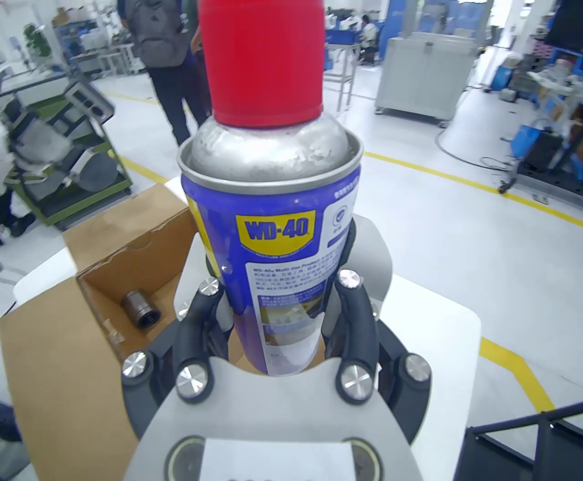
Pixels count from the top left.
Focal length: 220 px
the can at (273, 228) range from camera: 6 cm
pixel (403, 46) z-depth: 262 cm
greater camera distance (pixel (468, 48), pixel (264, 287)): Pixel (468, 48)
